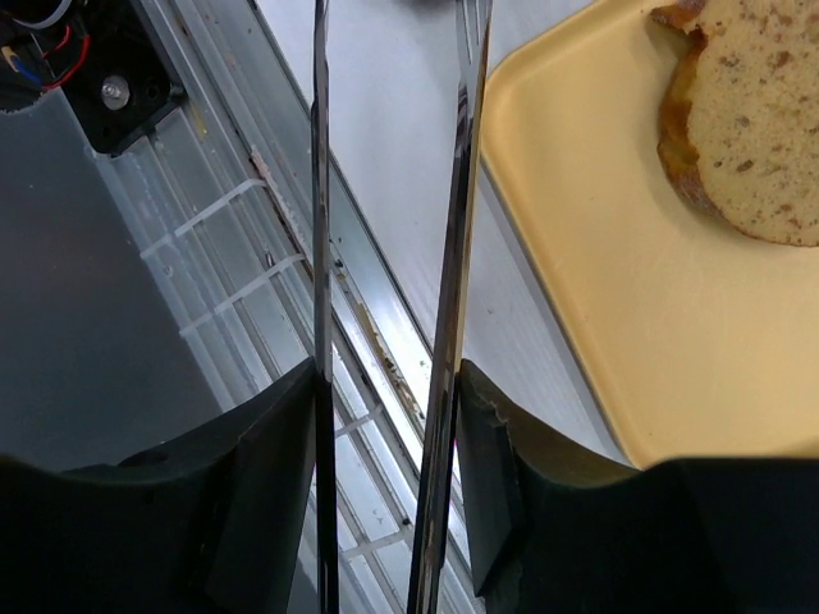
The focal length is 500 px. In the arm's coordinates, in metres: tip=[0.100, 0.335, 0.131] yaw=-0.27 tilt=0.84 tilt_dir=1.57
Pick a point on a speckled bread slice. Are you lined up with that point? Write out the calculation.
Speckled bread slice: at (737, 150)
Going straight down, the gripper lands at: (460, 327)
Error right in the image ≈ 0.113 m
Error up in the image ≈ 0.078 m
Image right, in the arm's axes = (cos(yaw), sin(yaw)) = (cos(-0.27), sin(-0.27)) = (0.964, -0.267)
Image up, in the arm's axes = (-sin(yaw), cos(yaw)) = (0.267, 0.964)
Move = error right × image right + error up × image up = 0.113 × (0.964, -0.267) + 0.078 × (0.267, 0.964) = (0.130, 0.045) m
Target = tip + move = (0.100, 0.335) + (0.130, 0.045) = (0.230, 0.380) m
Distance to move = √(0.130² + 0.045²) = 0.138 m
Lined up (within 0.02 m)? 0.138 ≥ 0.02, so no
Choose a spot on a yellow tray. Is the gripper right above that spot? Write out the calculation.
Yellow tray: at (689, 316)
Going straight down, the gripper lands at: (460, 327)
Error right in the image ≈ 0.106 m
Error up in the image ≈ 0.010 m
Image right, in the arm's axes = (cos(yaw), sin(yaw)) = (cos(-0.27), sin(-0.27)) = (0.964, -0.267)
Image up, in the arm's axes = (-sin(yaw), cos(yaw)) = (0.267, 0.964)
Move = error right × image right + error up × image up = 0.106 × (0.964, -0.267) + 0.010 × (0.267, 0.964) = (0.105, -0.019) m
Target = tip + move = (0.100, 0.335) + (0.105, -0.019) = (0.205, 0.316) m
Distance to move = √(0.105² + (-0.019)²) = 0.107 m
Lined up (within 0.02 m)? 0.107 ≥ 0.02, so no
